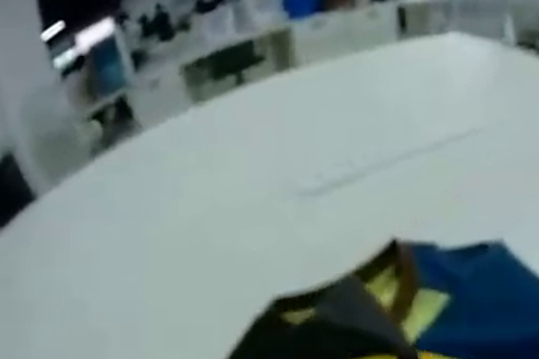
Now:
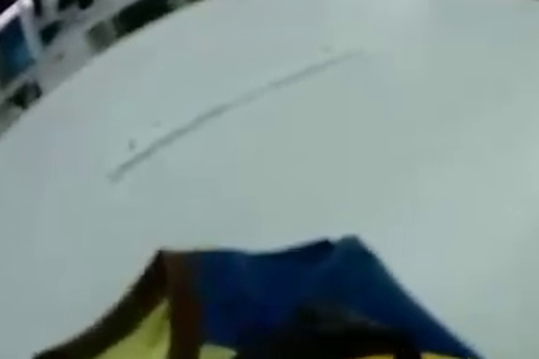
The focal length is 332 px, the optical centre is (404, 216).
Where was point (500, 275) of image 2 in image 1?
out of view
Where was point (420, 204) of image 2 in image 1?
[534, 229]
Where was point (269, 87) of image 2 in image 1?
[423, 151]
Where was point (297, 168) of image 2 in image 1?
[460, 206]
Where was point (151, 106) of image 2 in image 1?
[321, 151]
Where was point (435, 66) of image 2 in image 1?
[532, 144]
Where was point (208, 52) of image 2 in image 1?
[356, 114]
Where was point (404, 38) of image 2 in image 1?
[508, 121]
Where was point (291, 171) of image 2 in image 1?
[457, 207]
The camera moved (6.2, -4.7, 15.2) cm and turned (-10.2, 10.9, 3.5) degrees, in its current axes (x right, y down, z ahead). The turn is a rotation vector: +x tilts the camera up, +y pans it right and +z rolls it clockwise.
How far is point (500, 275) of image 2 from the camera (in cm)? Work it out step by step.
In image 1: out of view, so can't triangulate
Depth ≈ 17.0 cm
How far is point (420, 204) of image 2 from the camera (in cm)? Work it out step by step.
In image 1: (534, 229)
Lens distortion: too large to triangulate
Depth ≈ 19.8 cm
